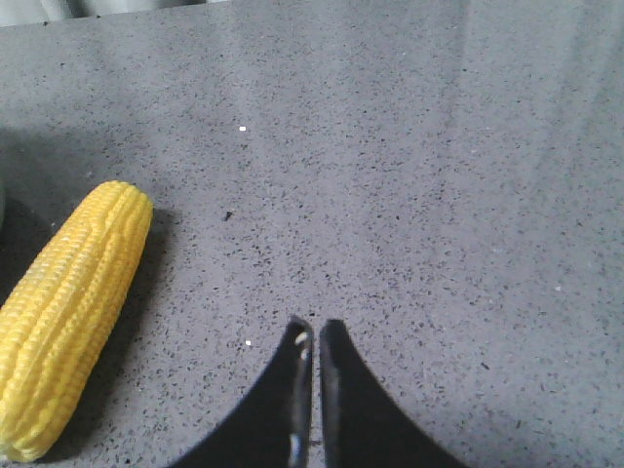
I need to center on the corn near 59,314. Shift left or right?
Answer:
left
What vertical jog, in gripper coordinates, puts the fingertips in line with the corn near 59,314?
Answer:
Down: 4.7 cm
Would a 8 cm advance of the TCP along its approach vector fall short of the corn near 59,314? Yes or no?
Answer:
Yes
